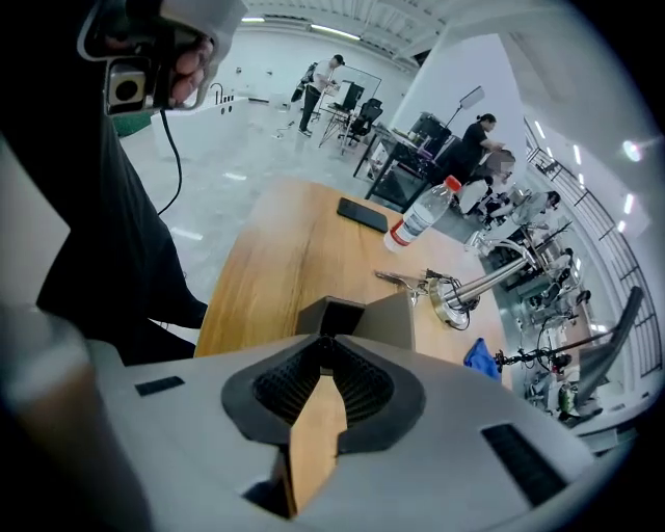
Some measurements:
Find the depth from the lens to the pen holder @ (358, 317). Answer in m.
about 0.179 meters
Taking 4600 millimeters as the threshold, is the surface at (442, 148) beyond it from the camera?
nope
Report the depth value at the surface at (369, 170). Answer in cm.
about 224.4 centimeters
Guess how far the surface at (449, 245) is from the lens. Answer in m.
about 0.557 meters
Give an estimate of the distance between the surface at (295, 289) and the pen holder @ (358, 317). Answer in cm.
about 13.3 centimeters
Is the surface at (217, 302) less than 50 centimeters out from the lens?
yep
